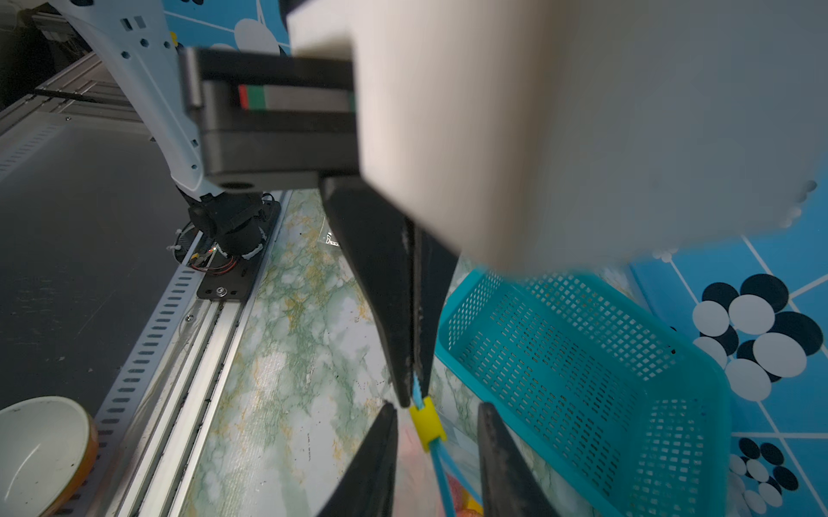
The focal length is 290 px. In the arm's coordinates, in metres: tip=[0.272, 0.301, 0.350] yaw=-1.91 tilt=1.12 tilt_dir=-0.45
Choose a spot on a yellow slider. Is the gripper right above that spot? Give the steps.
Yellow slider: pixel (425, 423)
Going straight down, the gripper lands at: (423, 424)
Error right in the image: about 0.001 m
Error up in the image: about 0.001 m
Image right, in the arm's axes = (cos(yaw), sin(yaw)) = (cos(-1.91), sin(-1.91)) = (-0.333, -0.943)
Image up, in the arm's axes = (-sin(yaw), cos(yaw)) = (0.943, -0.333)
Move = error right * image right + error up * image up = 0.001 * (-0.333, -0.943) + 0.001 * (0.943, -0.333) = (0.001, -0.001) m
Goal = tip + move = (0.272, 0.301) + (0.001, -0.001) = (0.273, 0.300) m
Length of the move = sqrt(0.001^2 + (-0.001)^2) = 0.001 m
Lined up (within 0.02 m)? 0.001 < 0.02, so yes
